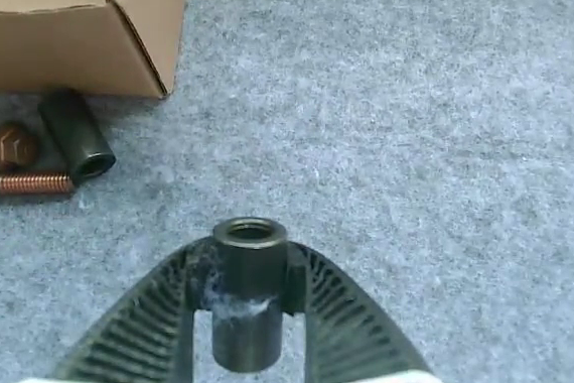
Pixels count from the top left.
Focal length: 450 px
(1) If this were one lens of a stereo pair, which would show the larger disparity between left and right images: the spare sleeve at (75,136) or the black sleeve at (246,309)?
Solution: the black sleeve
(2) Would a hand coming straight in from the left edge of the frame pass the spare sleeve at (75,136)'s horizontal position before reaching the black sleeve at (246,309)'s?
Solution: yes
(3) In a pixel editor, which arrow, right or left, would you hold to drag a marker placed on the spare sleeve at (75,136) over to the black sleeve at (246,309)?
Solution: right
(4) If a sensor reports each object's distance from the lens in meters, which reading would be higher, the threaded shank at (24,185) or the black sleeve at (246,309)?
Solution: the threaded shank
